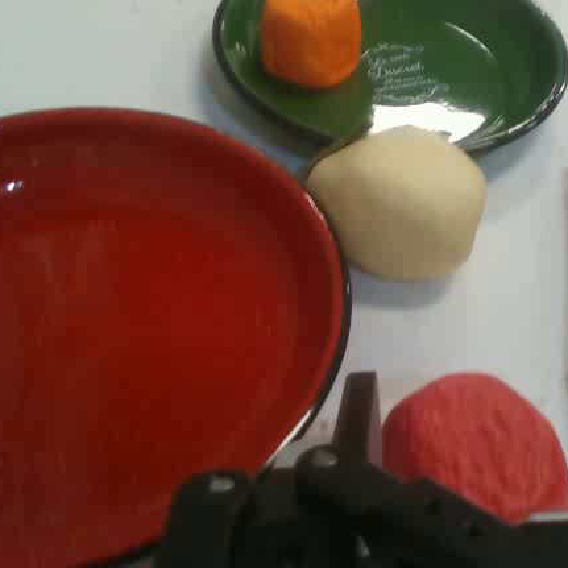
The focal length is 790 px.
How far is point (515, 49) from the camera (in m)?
0.55
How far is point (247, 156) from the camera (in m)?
0.41
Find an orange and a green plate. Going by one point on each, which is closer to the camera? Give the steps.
Orange: at (311, 27), depth: about 47.7 cm
Green plate: at (465, 59), depth: about 54.9 cm
Comparison: 47.7 < 54.9
Closer: orange
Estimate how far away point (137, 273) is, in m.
0.39
